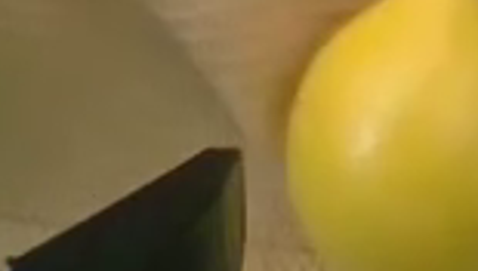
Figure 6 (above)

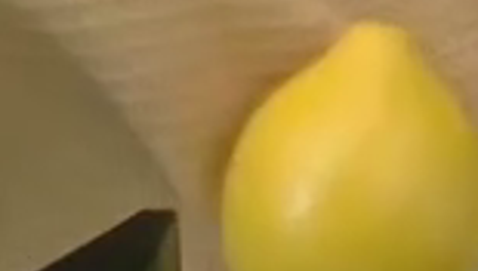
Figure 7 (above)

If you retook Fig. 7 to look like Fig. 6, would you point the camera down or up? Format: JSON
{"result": "down"}
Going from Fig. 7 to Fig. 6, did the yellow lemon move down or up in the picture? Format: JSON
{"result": "up"}
